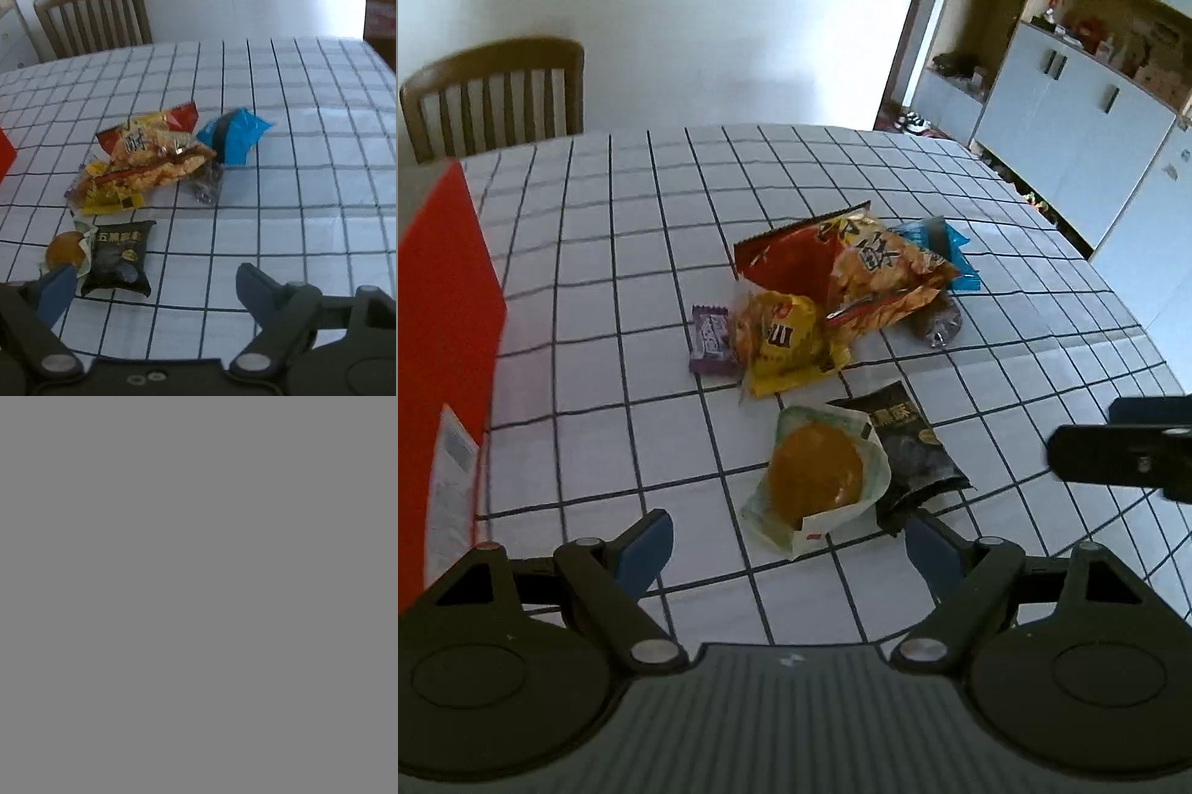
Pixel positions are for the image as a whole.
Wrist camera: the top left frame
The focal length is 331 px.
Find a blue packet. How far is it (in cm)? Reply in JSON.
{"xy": [231, 140], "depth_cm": 27.5}
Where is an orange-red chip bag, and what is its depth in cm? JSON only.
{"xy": [156, 153], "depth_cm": 26.4}
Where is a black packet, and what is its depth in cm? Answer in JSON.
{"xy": [118, 259], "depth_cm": 24.3}
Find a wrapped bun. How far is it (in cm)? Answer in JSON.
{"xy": [65, 250], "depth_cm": 25.3}
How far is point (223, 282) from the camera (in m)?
0.24
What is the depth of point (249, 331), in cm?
21.2
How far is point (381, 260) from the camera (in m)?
0.21
